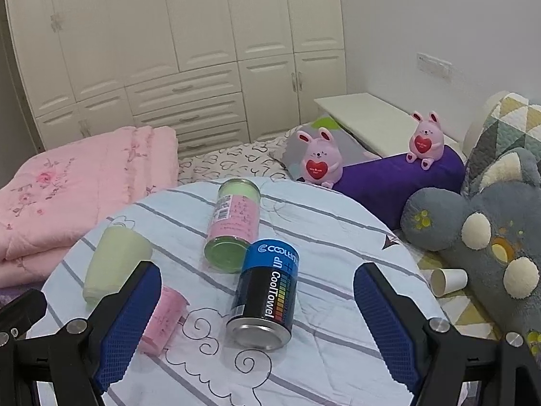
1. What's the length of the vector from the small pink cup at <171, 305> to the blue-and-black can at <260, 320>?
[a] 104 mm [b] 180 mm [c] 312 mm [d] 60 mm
a
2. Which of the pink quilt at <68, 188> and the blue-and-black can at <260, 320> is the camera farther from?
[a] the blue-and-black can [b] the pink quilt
b
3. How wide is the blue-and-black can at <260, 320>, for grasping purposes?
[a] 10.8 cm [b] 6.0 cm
b
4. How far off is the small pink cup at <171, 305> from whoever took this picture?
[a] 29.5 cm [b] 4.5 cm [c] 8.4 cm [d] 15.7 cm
a
